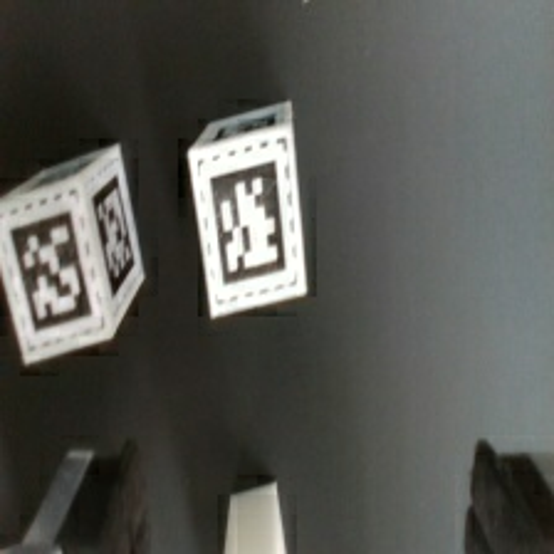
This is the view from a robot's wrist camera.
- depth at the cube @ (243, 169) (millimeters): 117
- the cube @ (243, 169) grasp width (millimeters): 31
